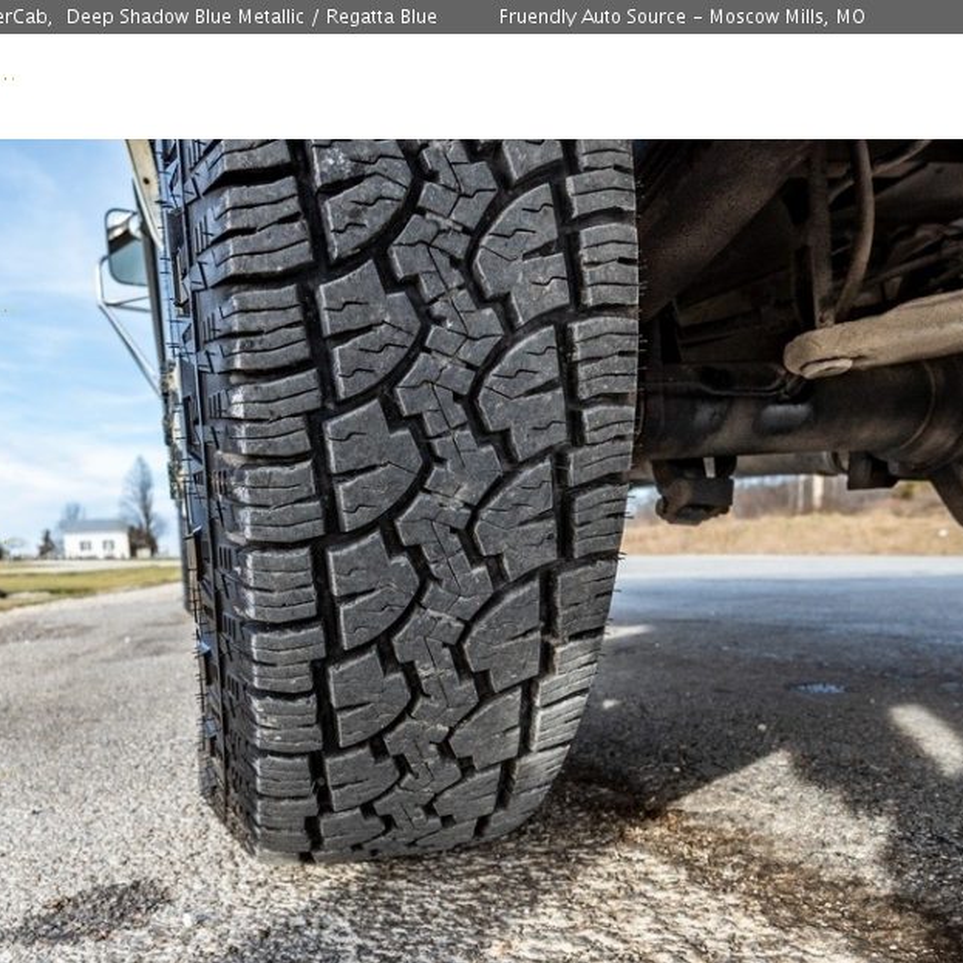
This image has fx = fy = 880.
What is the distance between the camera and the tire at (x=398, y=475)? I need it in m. 0.484
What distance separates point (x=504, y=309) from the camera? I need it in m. 0.485
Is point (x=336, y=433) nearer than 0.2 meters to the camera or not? No
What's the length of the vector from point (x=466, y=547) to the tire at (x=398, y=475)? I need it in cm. 5.8
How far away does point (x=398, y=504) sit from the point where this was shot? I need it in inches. 19.2
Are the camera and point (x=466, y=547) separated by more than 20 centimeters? Yes
